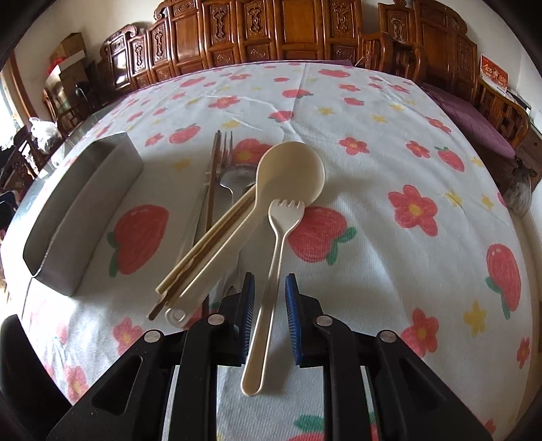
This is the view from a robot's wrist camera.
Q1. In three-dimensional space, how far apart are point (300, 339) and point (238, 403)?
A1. 7 cm

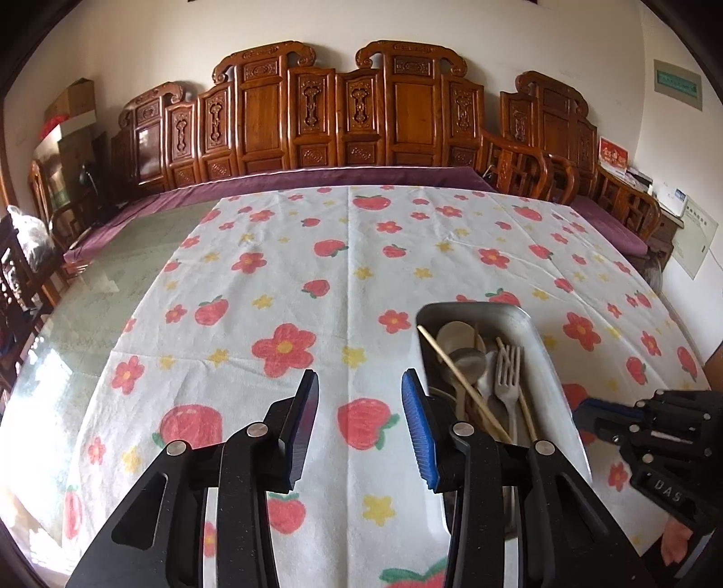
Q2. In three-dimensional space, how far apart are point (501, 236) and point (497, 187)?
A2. 70 cm

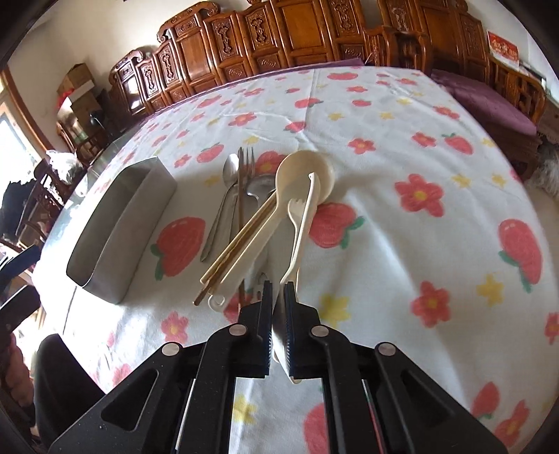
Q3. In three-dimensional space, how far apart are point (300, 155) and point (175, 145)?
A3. 33 cm

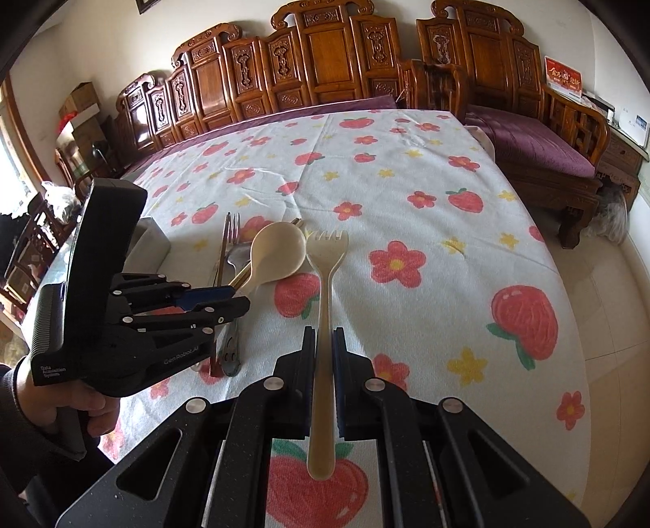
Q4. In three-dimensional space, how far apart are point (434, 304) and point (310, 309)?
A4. 11 cm

